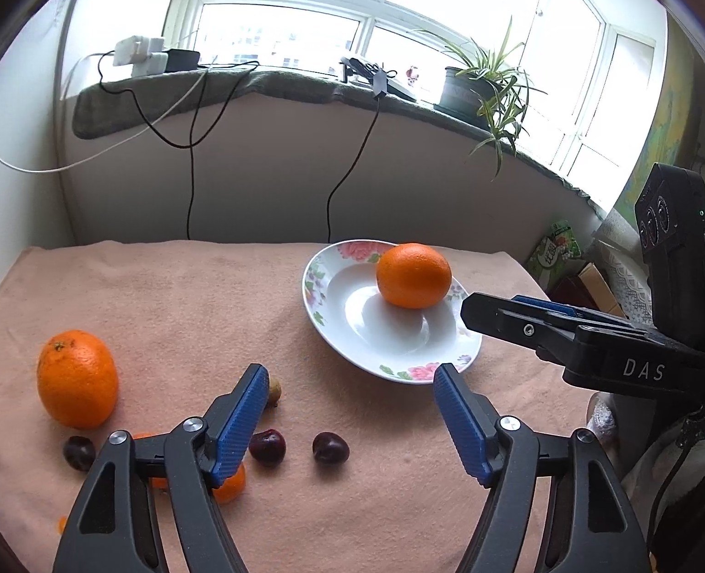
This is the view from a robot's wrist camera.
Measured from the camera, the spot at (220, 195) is 15 inches away.
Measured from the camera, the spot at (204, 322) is 9 inches away.
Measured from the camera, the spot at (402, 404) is 8 inches away.
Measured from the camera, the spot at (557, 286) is 29 inches away.
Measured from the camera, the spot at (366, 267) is 12 inches away.
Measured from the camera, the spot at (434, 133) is 17 inches away.
